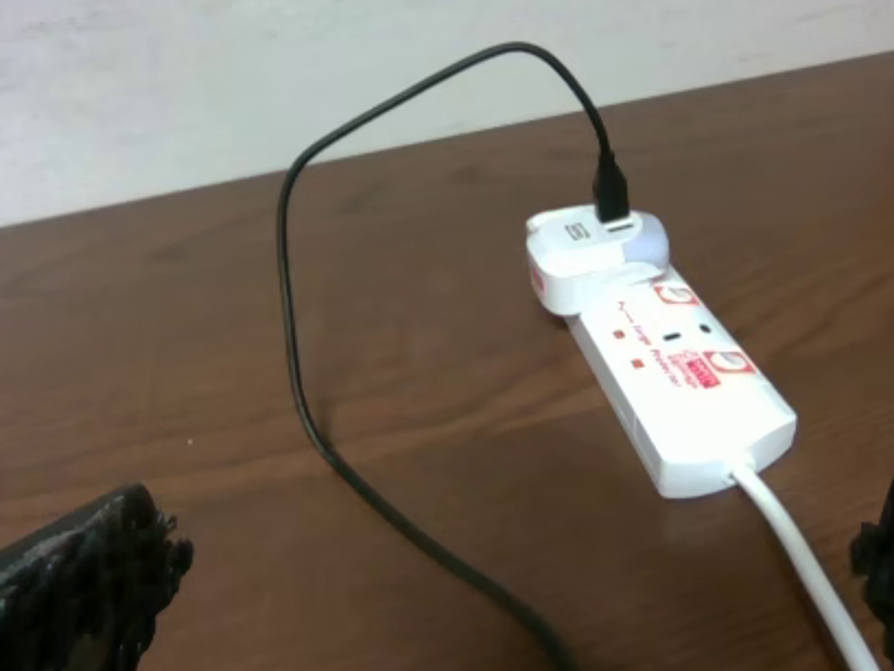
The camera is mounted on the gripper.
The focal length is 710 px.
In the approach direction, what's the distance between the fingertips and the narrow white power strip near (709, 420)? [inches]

roughly 6.4 in

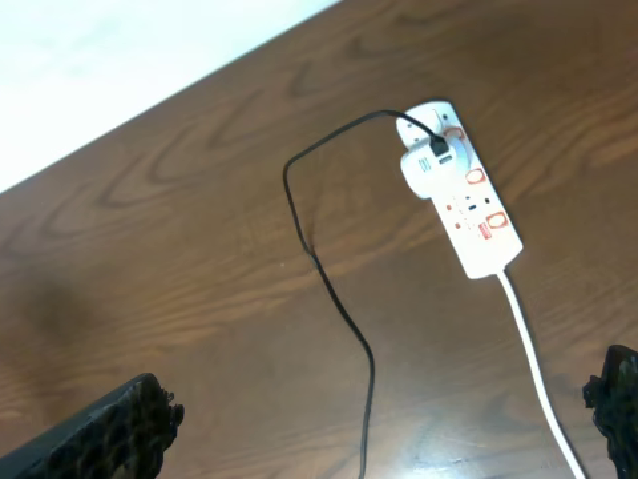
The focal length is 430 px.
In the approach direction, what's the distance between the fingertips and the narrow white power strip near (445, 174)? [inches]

roughly 14.4 in

